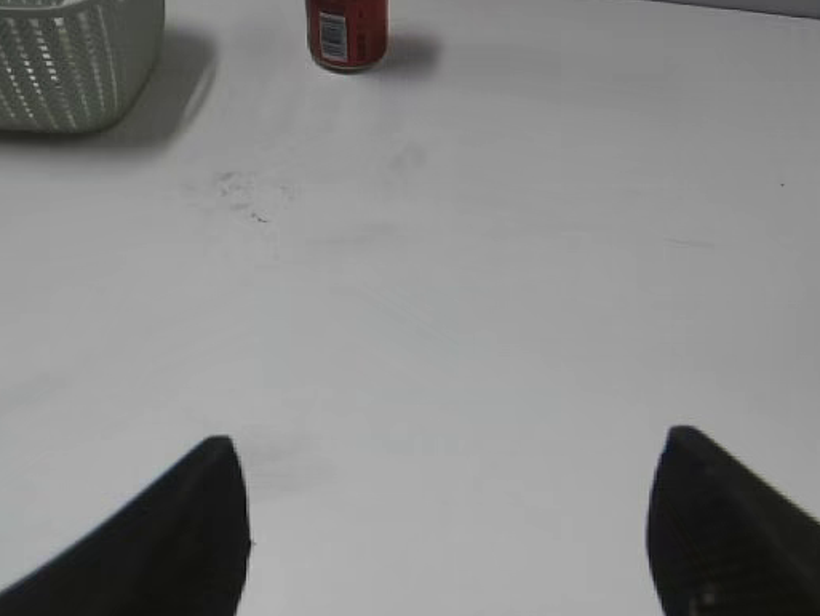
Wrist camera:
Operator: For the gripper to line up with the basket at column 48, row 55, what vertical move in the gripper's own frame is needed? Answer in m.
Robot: Up by 0.035 meters.
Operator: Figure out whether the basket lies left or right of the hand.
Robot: Left.
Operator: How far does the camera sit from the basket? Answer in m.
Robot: 0.413 meters.
